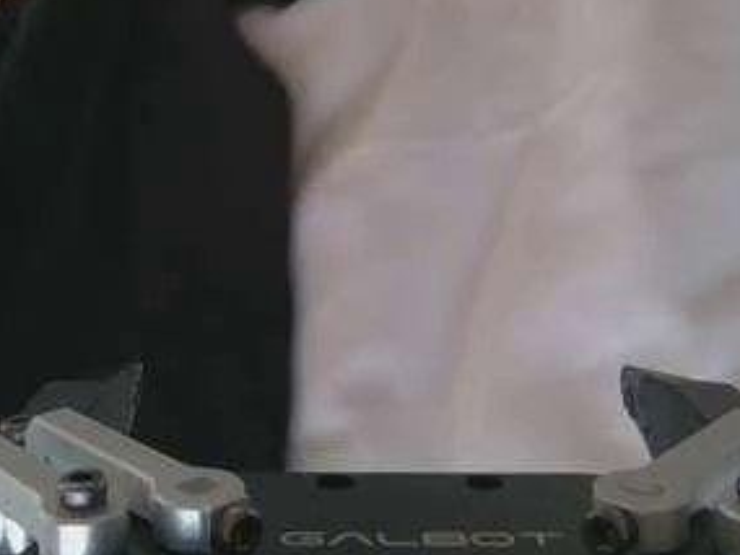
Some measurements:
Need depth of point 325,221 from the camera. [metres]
0.369
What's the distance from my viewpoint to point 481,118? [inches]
15.1
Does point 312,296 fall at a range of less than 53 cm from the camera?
Yep
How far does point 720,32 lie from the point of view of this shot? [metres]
0.362
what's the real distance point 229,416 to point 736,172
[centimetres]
17.8
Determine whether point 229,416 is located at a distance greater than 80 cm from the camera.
Nope
